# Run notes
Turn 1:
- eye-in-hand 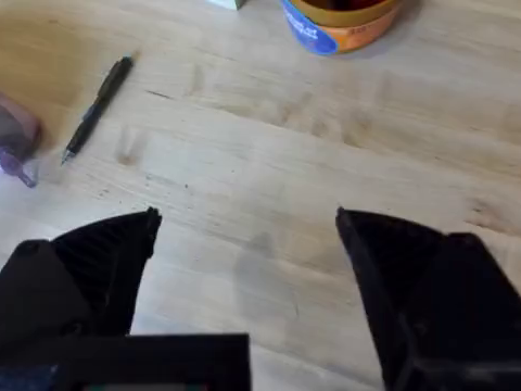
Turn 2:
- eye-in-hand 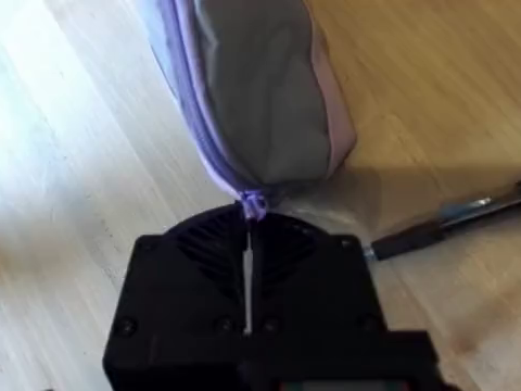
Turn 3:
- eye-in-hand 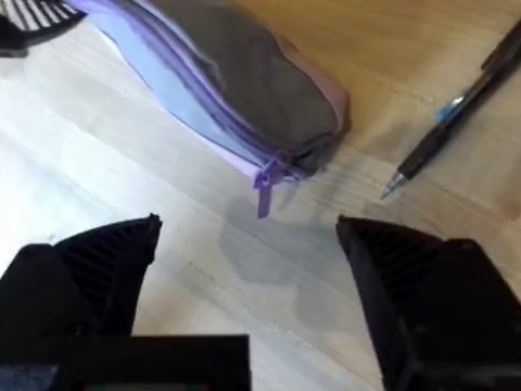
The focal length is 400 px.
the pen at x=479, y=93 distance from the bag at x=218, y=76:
5.8 inches
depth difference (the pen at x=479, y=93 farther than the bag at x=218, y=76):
1.3 inches
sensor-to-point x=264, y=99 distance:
8.3 inches
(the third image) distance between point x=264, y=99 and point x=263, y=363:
7.7 inches
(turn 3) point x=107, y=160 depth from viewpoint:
13.3 inches
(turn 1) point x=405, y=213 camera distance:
16.0 inches
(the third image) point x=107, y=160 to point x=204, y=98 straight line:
7.1 inches
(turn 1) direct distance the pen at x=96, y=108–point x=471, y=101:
16.2 inches
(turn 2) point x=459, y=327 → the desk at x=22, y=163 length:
11.5 inches
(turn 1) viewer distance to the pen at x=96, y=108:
17.8 inches
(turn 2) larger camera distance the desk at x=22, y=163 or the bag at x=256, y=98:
the desk
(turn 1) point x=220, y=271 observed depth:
16.4 inches
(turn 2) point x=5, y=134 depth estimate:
11.0 inches
